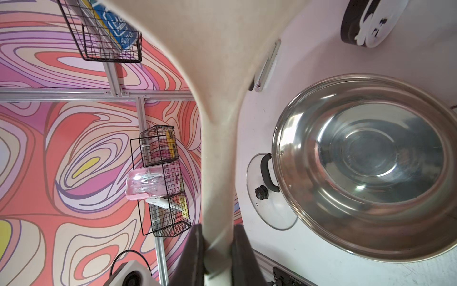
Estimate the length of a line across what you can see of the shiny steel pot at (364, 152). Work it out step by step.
Physical span: about 24.5 cm
Opposite edges: (364, 74), (364, 257)
Apparent span = 257 - 74 = 183 px
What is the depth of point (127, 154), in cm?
66.2
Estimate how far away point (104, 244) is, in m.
0.569
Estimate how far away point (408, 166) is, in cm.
27.1
